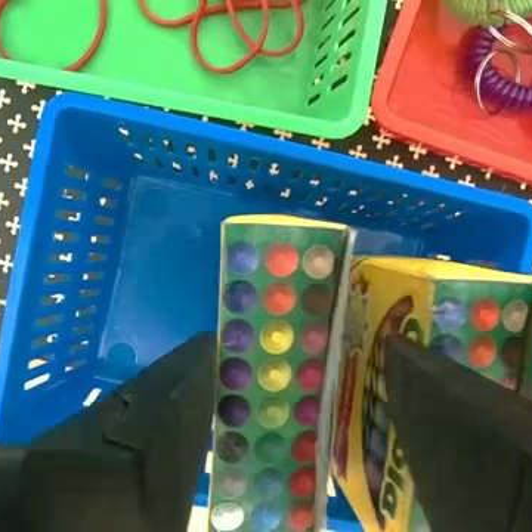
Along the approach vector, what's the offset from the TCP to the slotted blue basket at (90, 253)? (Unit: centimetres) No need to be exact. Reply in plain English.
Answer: Along the gripper's pointing direction, the slotted blue basket at (90, 253) lies ahead of the fingertips by 7 cm.
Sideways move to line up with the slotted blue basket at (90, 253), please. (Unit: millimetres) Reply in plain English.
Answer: Compared with the fingertips, the slotted blue basket at (90, 253) sits off to the side by 73 mm left.
